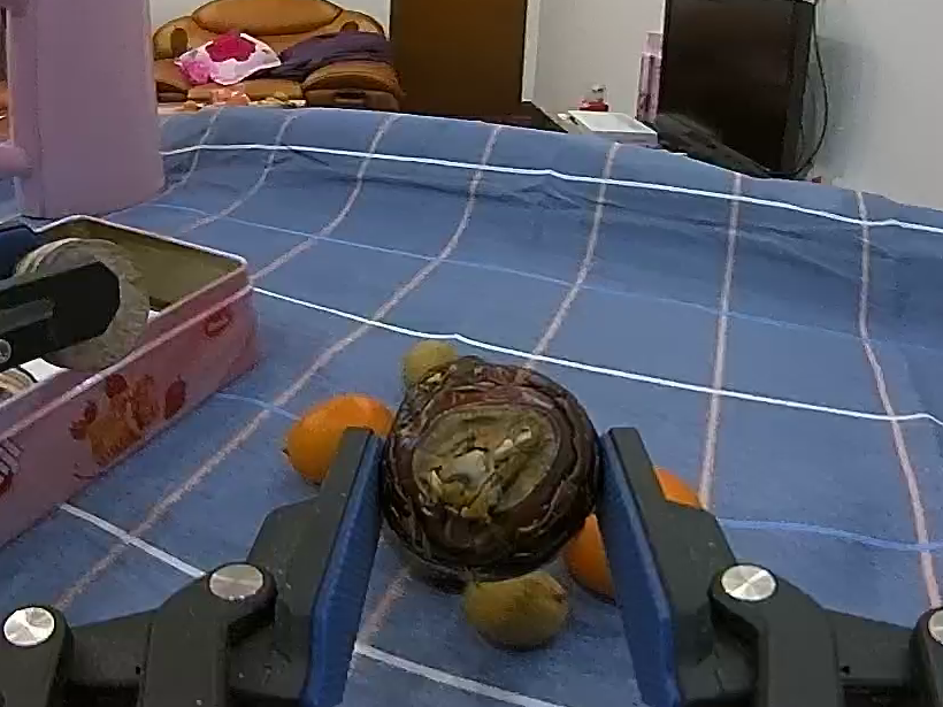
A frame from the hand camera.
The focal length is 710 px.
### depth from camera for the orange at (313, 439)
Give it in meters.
0.238 meters

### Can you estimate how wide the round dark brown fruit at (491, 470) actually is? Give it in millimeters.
34 millimeters

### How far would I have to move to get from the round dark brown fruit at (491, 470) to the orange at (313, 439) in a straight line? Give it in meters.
0.151 meters

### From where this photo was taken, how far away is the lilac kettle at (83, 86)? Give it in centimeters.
46.9 centimeters

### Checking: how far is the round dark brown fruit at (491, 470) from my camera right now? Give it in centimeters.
10.3 centimeters

